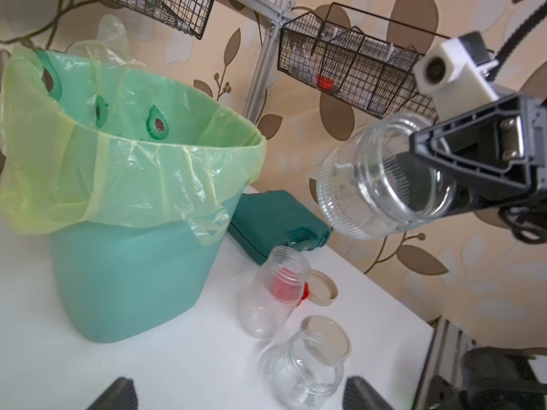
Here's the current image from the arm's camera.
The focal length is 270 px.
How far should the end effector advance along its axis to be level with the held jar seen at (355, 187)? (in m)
0.129 meters.
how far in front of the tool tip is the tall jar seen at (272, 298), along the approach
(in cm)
24.0 centimeters.
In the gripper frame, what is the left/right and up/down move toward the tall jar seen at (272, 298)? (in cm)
Right: 4.5 centimeters; down: 15.4 centimeters.
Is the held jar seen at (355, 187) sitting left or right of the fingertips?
Right.
